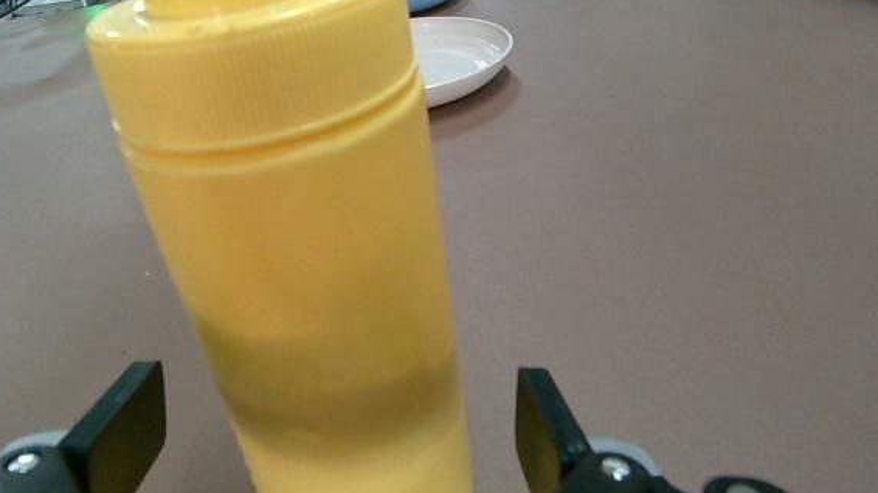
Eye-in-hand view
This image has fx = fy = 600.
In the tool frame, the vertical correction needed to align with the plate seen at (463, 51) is 11.5 cm up.
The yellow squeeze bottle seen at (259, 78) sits 10.2 cm from the gripper's fingertips.
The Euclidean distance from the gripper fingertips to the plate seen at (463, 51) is 41.9 cm.
